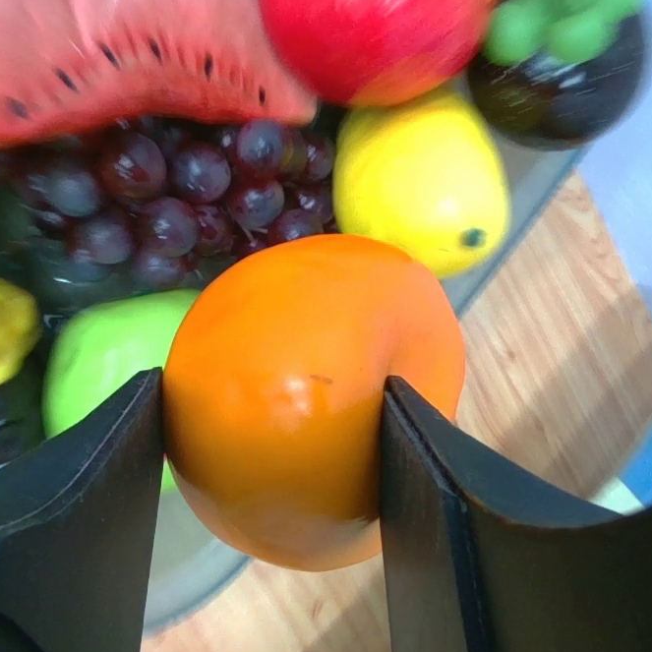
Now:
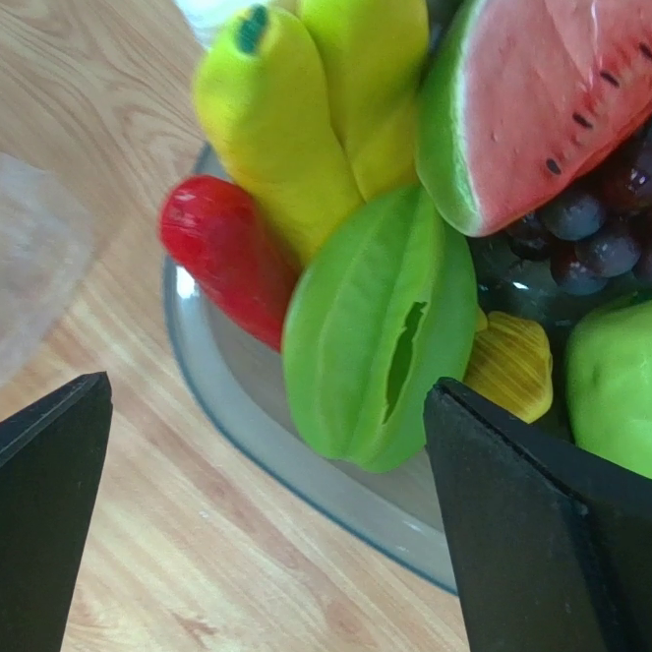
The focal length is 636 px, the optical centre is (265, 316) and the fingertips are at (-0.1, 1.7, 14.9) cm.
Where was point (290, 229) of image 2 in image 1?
out of view
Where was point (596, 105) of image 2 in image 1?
[87, 72]
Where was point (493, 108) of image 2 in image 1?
out of view
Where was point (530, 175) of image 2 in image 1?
out of view
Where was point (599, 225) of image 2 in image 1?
[95, 207]
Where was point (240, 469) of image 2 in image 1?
out of view
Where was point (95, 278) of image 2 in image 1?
out of view
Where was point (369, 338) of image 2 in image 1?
out of view
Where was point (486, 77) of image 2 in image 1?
out of view
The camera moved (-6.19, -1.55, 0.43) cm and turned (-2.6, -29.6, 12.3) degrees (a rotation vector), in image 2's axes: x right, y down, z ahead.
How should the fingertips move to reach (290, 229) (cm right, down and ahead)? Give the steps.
Same point in image 1: out of view, so can't triangulate
Depth by eye ≈ 22.3 cm
Right of the camera = (x − centre x) × depth ÷ focal length = (290 − 265) × 22.3 ÷ 636 = 0.9 cm
Down from the camera = (y − centre y) × depth ÷ focal length = (229 − 316) × 22.3 ÷ 636 = -3.1 cm
From the fingertips = (right, down, depth) − fingertips = (0.9, -3.1, 22.3) − (-0.1, 1.7, 14.9) = (1.0, -4.8, 7.4) cm
If I closed now, would that point be between the fingertips? no
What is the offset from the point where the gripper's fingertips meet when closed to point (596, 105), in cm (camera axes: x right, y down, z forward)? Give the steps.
Same point in image 1: (87, 72)
Lens distortion: small
Without the rotation = (87, 72) rotated by (2.6, 29.6, -12.3) degrees = (369, 53)
Shift in x = 369 − 596 = -227 px
Pixels from centre = 369 − 265 = 104 px
Depth = (focal length × move right − pixels from centre × move ahead) ÷ shift = (636 × (-6.19) − 104 × 0.43) ÷ (-227) = (-3936.84 − 44.72) ÷ (-227) = -3981.56 ÷ (-227) = 17.5 cm
Right of the camera = (x − centre x) × depth ÷ focal length = (596 − 265) × 17.5 ÷ 636 = 9.1 cm
Down from the camera = (y − centre y) × depth ÷ focal length = (105 − 316) × 17.5 ÷ 636 = -5.8 cm
From the fingertips = (right, down, depth) − fingertips = (9.1, -5.8, 17.5) − (-0.1, 1.7, 14.9) = (9.2, -7.5, 2.6) cm
If I closed now, would that point be between the fingertips? no
